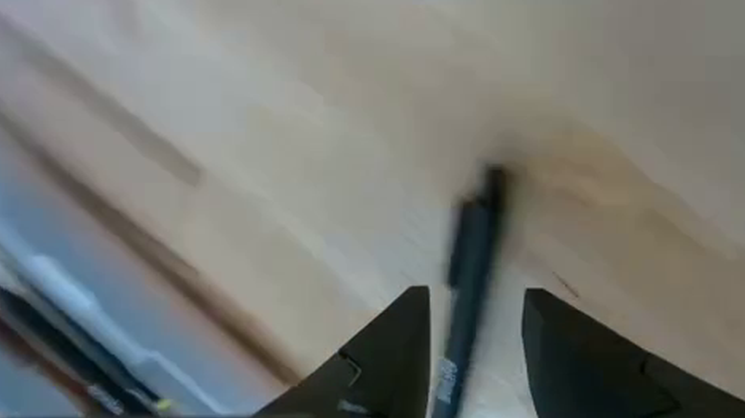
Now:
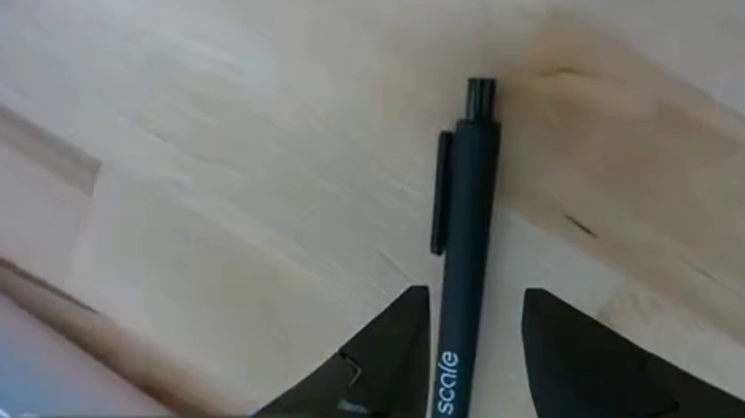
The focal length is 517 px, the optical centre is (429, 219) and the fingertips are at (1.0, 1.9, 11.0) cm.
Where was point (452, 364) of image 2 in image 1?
[451, 371]
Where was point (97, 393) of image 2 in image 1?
[193, 331]
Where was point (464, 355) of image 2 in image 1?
[461, 364]
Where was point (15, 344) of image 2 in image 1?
[139, 288]
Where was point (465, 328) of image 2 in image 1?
[464, 345]
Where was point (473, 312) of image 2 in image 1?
[472, 335]
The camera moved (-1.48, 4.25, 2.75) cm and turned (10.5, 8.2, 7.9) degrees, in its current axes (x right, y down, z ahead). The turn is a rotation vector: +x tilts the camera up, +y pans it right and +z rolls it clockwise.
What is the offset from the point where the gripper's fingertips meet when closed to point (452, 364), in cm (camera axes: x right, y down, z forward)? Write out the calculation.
In image 1: (451, 371)
Lens distortion: small
Without the rotation = (451, 371) rotated by (-10.5, -8.2, -7.9) degrees = (405, 482)
Parallax in y = 482 - 364 = 118 px
Pixels from centre = 482 - 219 = 263 px
Depth = (focal length * move down - pixels from centre * move ahead) / parallax = (517 * 4.25 - 263 * 2.75) / 118 = (2197.25 - 723.25) / 118 = 1474 / 118 = 12.5 cm
Right of the camera = (x - centre x) * depth / focal length = (452 - 429) * 12.5 / 517 = 0.6 cm
Down from the camera = (y - centre y) * depth / focal length = (364 - 219) * 12.5 / 517 = 3.5 cm
From the fingertips = (right, down, depth) - fingertips = (0.6, 3.5, 12.5) - (1.0, 1.9, 11.0) = (-0.4, 1.6, 1.5) cm
Between the fingers? no
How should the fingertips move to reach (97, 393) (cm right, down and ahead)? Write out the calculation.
In image 1: (193, 331)
Lens distortion: small
Without the rotation = (193, 331) rotated by (-10.5, -8.2, -7.9) degrees = (104, 493)
Parallax in y = 493 - 393 = 100 px
Pixels from centre = 493 - 219 = 274 px
Depth = (focal length * move down - pixels from centre * move ahead) / parallax = (517 * 4.25 - 274 * 2.75) / 100 = (2197.25 - 753.5) / 100 = 1443.75 / 100 = 14.4 cm
Right of the camera = (x - centre x) * depth / focal length = (97 - 429) * 14.4 / 517 = -9.2 cm
Down from the camera = (y - centre y) * depth / focal length = (393 - 219) * 14.4 / 517 = 4.8 cm
From the fingertips = (right, down, depth) - fingertips = (-9.2, 4.8, 14.4) - (1.0, 1.9, 11.0) = (-10.2, 2.9, 3.4) cm
Between the fingers? no
